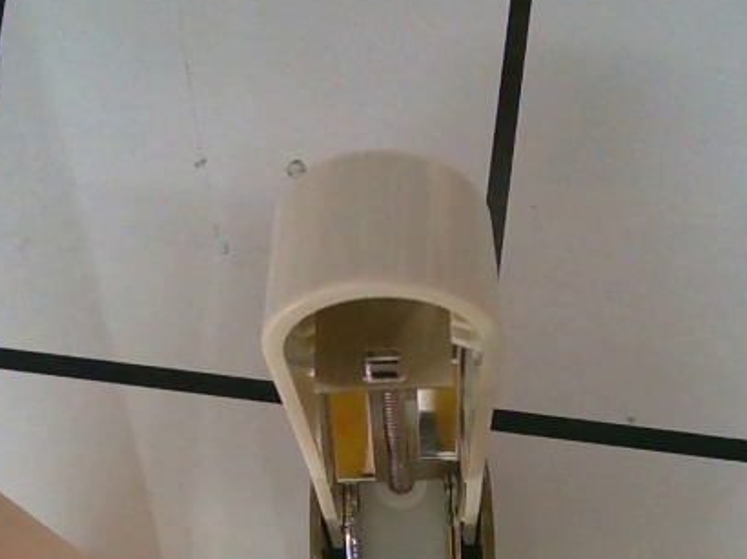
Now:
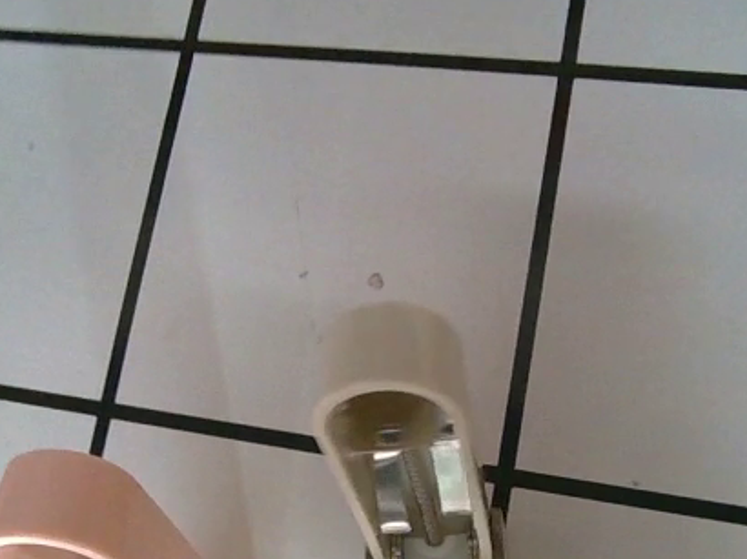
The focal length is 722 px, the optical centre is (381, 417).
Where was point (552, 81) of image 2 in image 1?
out of view
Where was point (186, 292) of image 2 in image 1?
[42, 189]
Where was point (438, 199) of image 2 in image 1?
[373, 60]
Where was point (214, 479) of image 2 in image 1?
[96, 436]
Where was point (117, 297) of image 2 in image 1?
out of view
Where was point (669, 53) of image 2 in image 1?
out of view
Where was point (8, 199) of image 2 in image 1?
out of view
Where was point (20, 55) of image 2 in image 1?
out of view
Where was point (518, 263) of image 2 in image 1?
[478, 144]
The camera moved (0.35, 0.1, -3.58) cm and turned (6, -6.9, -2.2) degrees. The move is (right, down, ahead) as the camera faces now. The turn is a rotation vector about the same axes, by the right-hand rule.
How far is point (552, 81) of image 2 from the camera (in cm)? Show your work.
Same point in image 1: out of view, so can't triangulate
Depth by eye ~ 17.5 cm
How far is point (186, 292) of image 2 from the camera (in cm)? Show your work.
Same point in image 1: (42, 189)
Lens distortion: small
Without the rotation = (42, 189) rotated by (-6, 6.9, 2.2) degrees = (157, 268)
Parallax in x = 157 - 186 = -29 px
Pixels from centre = 157 - 381 = -224 px
Depth = (focal length * move right - pixels from centre * move ahead) / parallax = (722 * 0.35 - (-224) * (-3.58)) / (-29) = (252.7 - 801.92) / (-29) = -549.22 / (-29) = 18.9 cm
